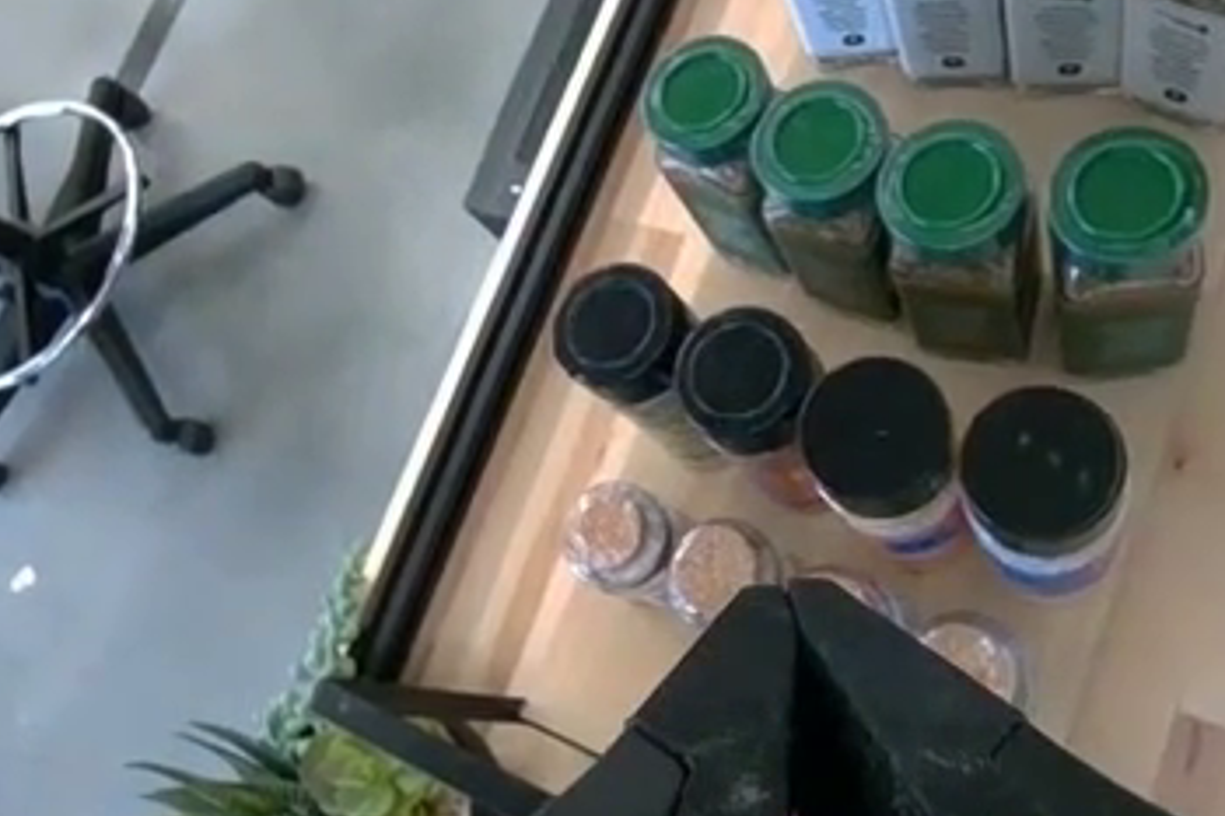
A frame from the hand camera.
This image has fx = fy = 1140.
What gripper opening do I need for the green-lidded jar at [1128, 211]?
around 0.041 metres

What's the grasp width for the spice jar at [957, 197]?
around 0.042 metres

what depth is the green-lidded jar at [1128, 211] at
around 0.325 metres

